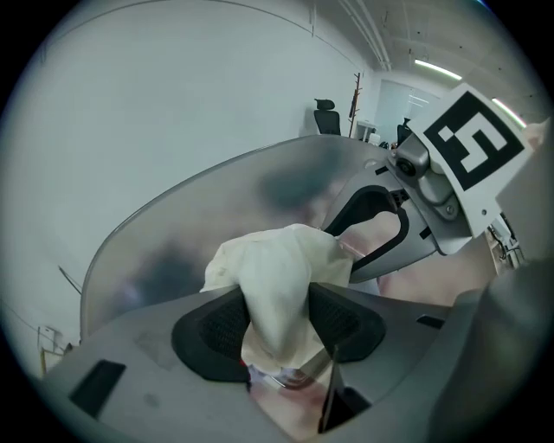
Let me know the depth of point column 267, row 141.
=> about 136.4 centimeters
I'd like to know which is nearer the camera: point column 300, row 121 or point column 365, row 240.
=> point column 365, row 240
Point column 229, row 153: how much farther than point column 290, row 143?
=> about 98.2 centimeters
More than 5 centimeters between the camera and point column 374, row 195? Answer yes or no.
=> yes
